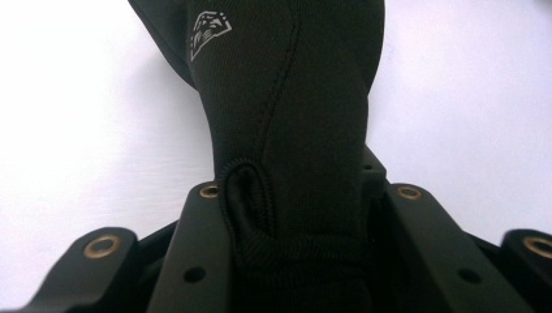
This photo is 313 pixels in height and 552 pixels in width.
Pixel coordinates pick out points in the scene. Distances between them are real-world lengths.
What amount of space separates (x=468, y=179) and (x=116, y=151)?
6.75 inches

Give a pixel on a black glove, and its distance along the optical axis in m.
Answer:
[293, 98], 0.072 m

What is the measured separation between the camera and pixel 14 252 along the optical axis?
122mm

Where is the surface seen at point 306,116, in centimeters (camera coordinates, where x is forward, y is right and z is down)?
(7.1, 0.8, -1.0)

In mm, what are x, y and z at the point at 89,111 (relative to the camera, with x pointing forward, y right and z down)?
(143, -96, -23)

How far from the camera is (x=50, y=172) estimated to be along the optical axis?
0.133m

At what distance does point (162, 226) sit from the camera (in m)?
0.127

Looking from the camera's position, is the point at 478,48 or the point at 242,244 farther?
the point at 478,48

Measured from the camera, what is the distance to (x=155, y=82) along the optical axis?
14.9 centimetres

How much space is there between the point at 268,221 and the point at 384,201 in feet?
0.115

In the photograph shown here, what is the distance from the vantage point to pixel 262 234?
66 millimetres

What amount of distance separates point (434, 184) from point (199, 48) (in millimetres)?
120

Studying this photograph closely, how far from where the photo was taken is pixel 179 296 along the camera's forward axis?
49mm

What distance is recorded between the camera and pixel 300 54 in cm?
7.4

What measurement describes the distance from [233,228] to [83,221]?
0.321 ft

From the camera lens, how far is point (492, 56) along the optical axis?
6.16 inches

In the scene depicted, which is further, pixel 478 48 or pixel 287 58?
pixel 478 48

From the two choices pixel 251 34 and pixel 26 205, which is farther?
pixel 26 205
